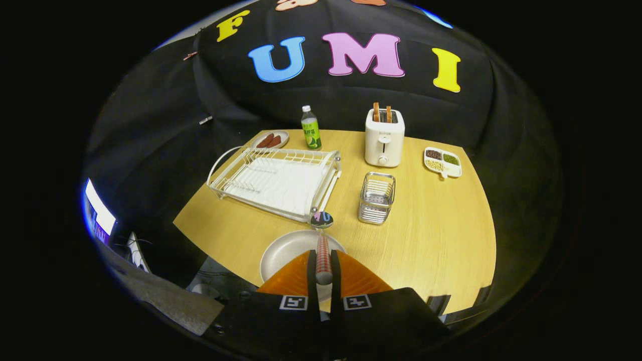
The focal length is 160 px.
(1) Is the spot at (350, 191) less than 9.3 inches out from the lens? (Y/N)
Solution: N
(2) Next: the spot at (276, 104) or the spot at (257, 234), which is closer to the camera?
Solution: the spot at (257, 234)
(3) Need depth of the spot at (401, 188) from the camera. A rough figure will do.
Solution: 17 inches
